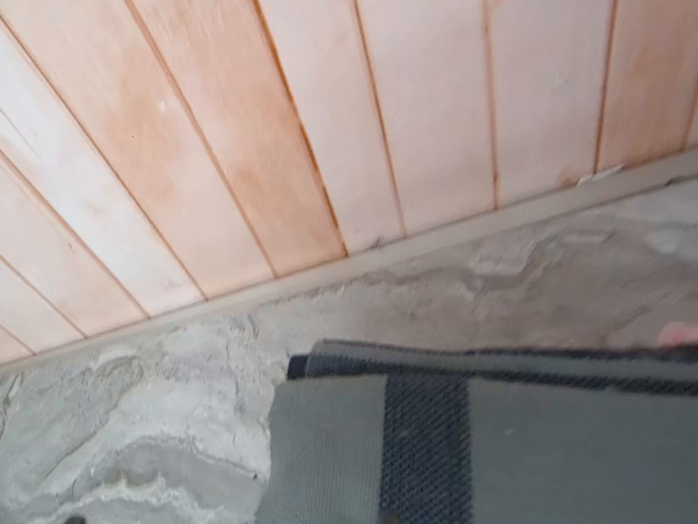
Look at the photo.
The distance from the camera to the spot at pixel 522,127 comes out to 35.0 cm.
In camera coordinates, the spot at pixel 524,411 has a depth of 20.7 cm.
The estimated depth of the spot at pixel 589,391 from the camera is 20.7 cm.
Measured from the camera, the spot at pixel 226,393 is 36.4 cm away.
